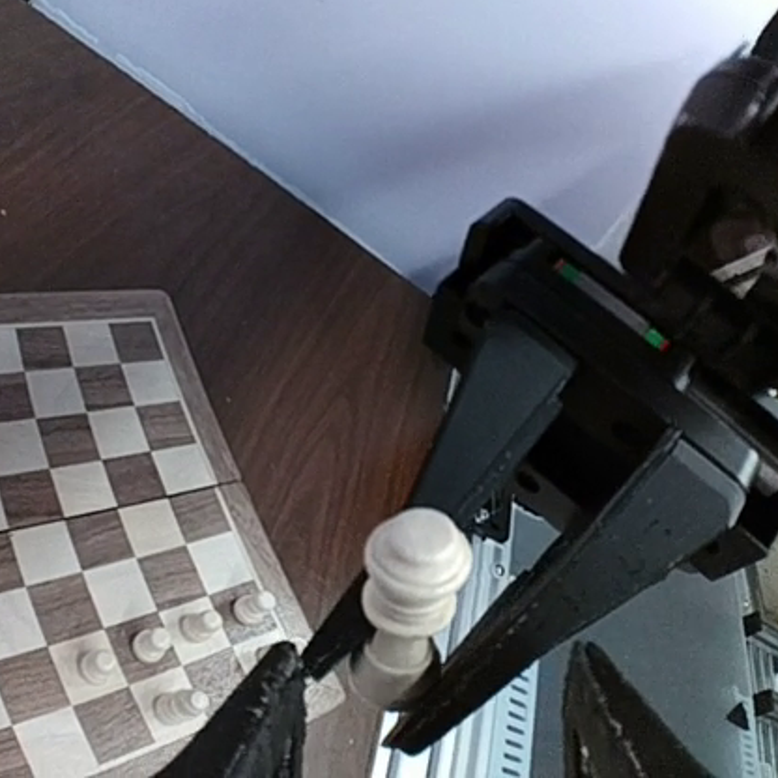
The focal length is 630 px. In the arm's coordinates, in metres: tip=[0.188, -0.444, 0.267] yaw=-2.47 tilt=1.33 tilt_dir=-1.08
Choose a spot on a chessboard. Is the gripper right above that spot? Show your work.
Chessboard: at (32, 502)
Where the gripper would land: (396, 690)
Gap right in the picture ≈ -0.083 m
Gap up in the picture ≈ 0.109 m
Picture right, in the arm's axes = (cos(yaw), sin(yaw)) = (cos(-2.47), sin(-2.47)) = (-0.783, -0.622)
Picture up, in the arm's axes = (-sin(yaw), cos(yaw)) = (0.622, -0.783)
Move = gap right × picture right + gap up × picture up = -0.083 × (-0.783, -0.622) + 0.109 × (0.622, -0.783) = (0.133, -0.034) m
New position = tip + move = (0.188, -0.444) + (0.133, -0.034) = (0.321, -0.478) m
Length of the move = √(0.133² + (-0.034)²) = 0.137 m
Lined up (within 0.02 m)? 0.137 ≥ 0.02, so no
